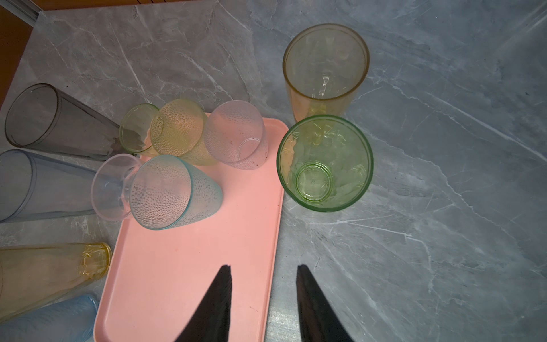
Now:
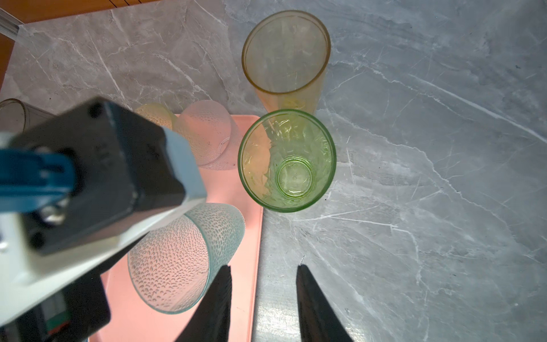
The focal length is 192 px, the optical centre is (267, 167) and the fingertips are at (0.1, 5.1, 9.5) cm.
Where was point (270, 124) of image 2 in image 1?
[306, 128]
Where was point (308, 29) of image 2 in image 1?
[348, 43]
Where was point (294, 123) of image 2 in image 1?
[328, 128]
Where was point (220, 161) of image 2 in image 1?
[249, 160]
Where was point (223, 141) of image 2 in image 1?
[244, 141]
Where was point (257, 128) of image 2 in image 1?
[296, 129]
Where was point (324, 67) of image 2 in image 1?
[362, 79]
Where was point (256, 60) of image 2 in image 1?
[296, 66]
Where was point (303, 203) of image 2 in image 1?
[328, 206]
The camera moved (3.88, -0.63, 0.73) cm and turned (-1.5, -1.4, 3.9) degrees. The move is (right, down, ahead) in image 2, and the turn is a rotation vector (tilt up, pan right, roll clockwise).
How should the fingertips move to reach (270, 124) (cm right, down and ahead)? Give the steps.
Match in image 1: (306, 128)
Lens distortion: small
Without the rotation = (306, 128) rotated by (1.5, 1.4, -3.9) degrees = (308, 120)
Shift in x = 308 - 270 = 38 px
Pixels from centre = 308 - 267 = 41 px
Depth = (focal length * move right - pixels from centre * move ahead) / shift = (192 * 3.88 - 41 * 0.73) / 38 = (744.96 - 29.93) / 38 = 715.03 / 38 = 18.8 cm
Right of the camera ~ 0.3 cm
Down from the camera ~ -3.9 cm
From the fingertips = (right, down, depth) - fingertips = (0.3, -3.9, 18.8) - (0.1, 5.1, 9.5) = (0.2, -9.0, 9.3) cm
Between the fingers? no
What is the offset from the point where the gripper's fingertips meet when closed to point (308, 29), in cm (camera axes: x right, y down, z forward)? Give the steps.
Match in image 1: (348, 43)
Lens distortion: small
Without the rotation = (348, 43) rotated by (1.5, 1.4, -3.9) degrees = (346, 29)
Shift in x = 346 - 308 = 38 px
Pixels from centre = 346 - 267 = 79 px
Depth = (focal length * move right - pixels from centre * move ahead) / shift = (192 * 3.88 - 79 * 0.73) / 38 = (744.96 - 57.67) / 38 = 687.29 / 38 = 18.1 cm
Right of the camera ~ 3.9 cm
Down from the camera ~ -12.1 cm
From the fingertips = (right, down, depth) - fingertips = (3.9, -12.1, 18.1) - (0.1, 5.1, 9.5) = (3.8, -17.2, 8.6) cm
Between the fingers? no
